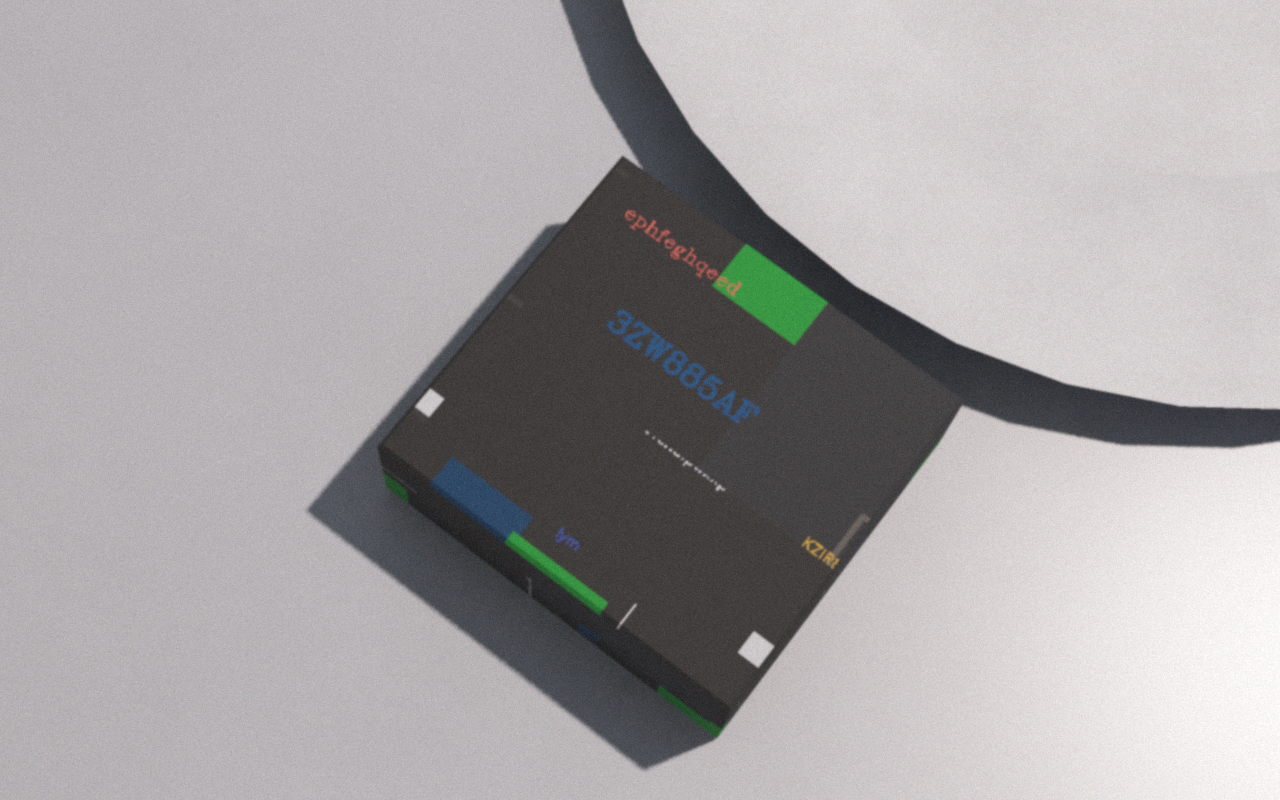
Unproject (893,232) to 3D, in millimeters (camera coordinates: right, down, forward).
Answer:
(48, -32, 421)

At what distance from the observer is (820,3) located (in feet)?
1.450

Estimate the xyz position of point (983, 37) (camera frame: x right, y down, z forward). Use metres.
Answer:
(0.069, -0.073, 0.447)

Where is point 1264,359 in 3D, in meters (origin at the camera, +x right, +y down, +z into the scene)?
(0.117, -0.008, 0.416)

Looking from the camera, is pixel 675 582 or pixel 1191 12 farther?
pixel 1191 12

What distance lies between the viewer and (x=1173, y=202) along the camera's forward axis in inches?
17.12

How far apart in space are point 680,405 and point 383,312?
0.220ft

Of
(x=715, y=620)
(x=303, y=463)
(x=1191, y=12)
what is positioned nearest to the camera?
(x=715, y=620)

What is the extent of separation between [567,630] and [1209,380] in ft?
0.418

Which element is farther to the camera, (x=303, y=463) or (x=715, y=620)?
(x=303, y=463)

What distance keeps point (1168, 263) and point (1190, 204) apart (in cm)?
1.6

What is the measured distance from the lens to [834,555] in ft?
1.272

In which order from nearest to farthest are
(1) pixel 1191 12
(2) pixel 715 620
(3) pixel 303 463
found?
(2) pixel 715 620 → (3) pixel 303 463 → (1) pixel 1191 12

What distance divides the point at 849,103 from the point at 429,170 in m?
0.083

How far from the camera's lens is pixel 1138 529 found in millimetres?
421

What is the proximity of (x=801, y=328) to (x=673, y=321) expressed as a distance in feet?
0.076

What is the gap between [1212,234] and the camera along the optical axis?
431mm

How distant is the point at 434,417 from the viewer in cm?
39.2

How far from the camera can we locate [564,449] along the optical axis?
39.1 centimetres

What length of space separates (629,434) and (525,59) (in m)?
0.093

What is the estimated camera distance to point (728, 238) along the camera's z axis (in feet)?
1.329

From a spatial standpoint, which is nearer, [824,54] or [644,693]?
[644,693]

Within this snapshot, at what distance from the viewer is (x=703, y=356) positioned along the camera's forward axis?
398mm
